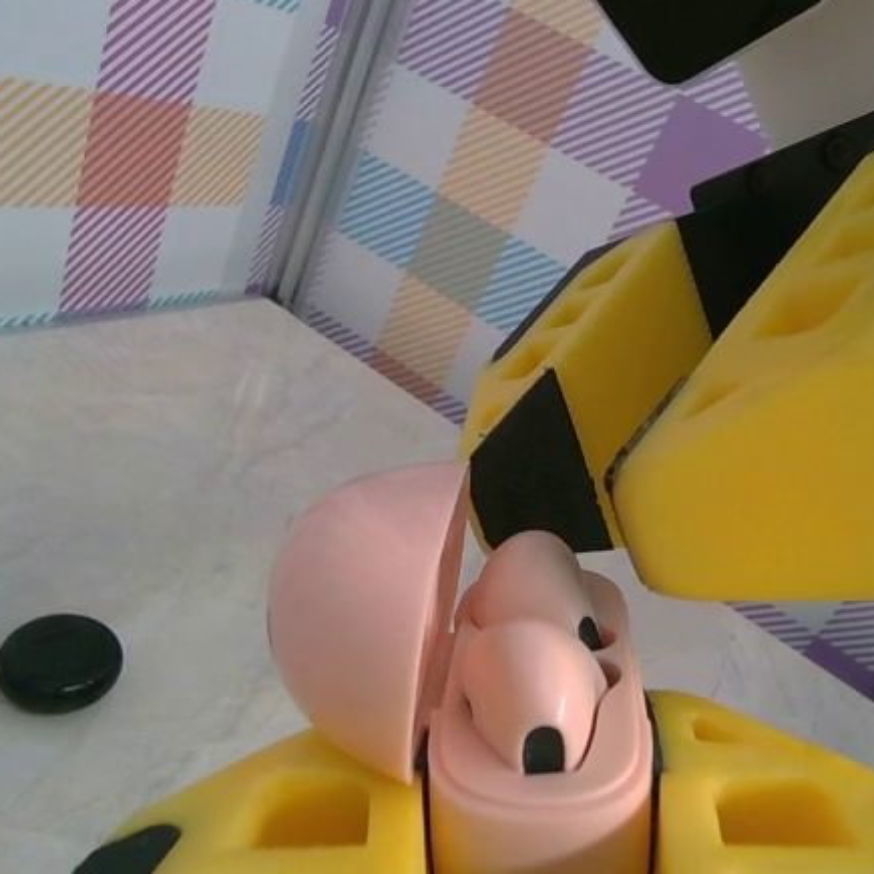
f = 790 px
Ignoring perspective, the bigger of the seated earbud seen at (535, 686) and the black round disc is the black round disc.
Carrying the domed lid to the black round disc means a horizontal move to the left in the frame.
The pink charging case seen at (525, 846) is placed, relative to the domed lid, to the right in this shot.
